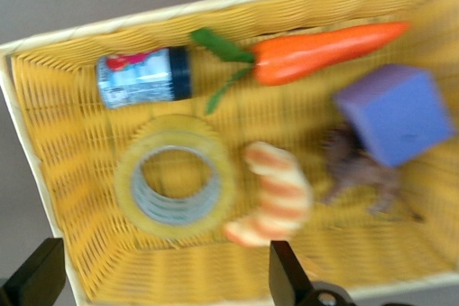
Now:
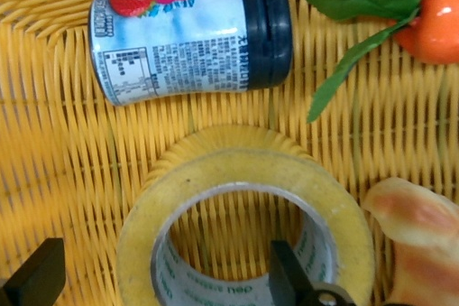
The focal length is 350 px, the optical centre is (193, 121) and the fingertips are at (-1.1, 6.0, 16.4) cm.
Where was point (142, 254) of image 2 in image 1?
[126, 180]
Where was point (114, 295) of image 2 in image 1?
[113, 209]
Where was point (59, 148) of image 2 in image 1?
[79, 128]
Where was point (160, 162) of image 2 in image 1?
[135, 135]
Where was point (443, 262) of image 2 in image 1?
[275, 181]
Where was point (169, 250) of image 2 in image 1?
[141, 181]
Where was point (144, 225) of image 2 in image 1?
[127, 166]
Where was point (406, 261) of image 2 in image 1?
[261, 183]
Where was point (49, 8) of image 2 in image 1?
[74, 59]
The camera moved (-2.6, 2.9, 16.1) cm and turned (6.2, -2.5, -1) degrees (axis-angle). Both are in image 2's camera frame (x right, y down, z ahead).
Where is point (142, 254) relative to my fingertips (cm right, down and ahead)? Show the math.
Match in image 1: (126, 180)
Lens distortion: small
With the camera's turn undone = (126, 180) rotated by (-6.2, 2.5, 1) degrees = (139, 218)
Disparity in y = 218 − 254 = -36 px
Pixels from centre = 218 − 121 = 97 px
Depth = (focal length × move down − pixels from centre × move ahead) / disparity = (350 × 2.9 − 97 × 16.1) / (-36) = (1015 − 1561.7) / (-36) = -546.7 / (-36) = 15.2 cm
Right of the camera = (x − centre x) × depth / focal length = (142 − 193) × 15.2 / 350 = -2.2 cm
Down from the camera = (y − centre y) × depth / focal length = (254 − 121) × 15.2 / 350 = 5.8 cm
Offset = (right, down, depth) − fingertips = (-2.2, 5.8, 15.2) − (-1.1, 6.0, 16.4) = (-1.1, -0.2, -1.2) cm
If I closed now, would that point be between the fingertips? yes
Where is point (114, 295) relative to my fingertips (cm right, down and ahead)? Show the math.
Match in image 1: (113, 209)
Lens distortion: small
With the camera's turn undone = (113, 209) rotated by (-6.2, 2.5, 1) degrees = (125, 248)
Disparity in y = 248 − 295 = -47 px
Pixels from centre = 248 − 121 = 127 px
Depth = (focal length × move down − pixels from centre × move ahead) / disparity = (350 × 2.9 − 127 × 16.1) / (-47) = (1015 − 2044.7) / (-47) = -1029.7 / (-47) = 21.9 cm
Right of the camera = (x − centre x) × depth / focal length = (114 − 193) × 21.9 / 350 = -4.9 cm
Down from the camera = (y − centre y) × depth / focal length = (295 − 121) × 21.9 / 350 = 10.9 cm
Offset = (right, down, depth) − fingertips = (-4.9, 10.9, 21.9) − (-1.1, 6.0, 16.4) = (-3.8, 4.9, 5.5) cm
If I closed now, would that point be between the fingertips? no
